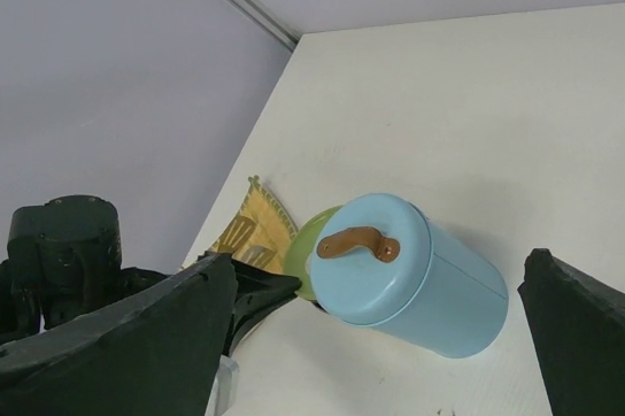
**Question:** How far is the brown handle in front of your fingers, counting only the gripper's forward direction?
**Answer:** 0.135 m

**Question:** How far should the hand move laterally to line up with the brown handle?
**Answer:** 0.011 m left

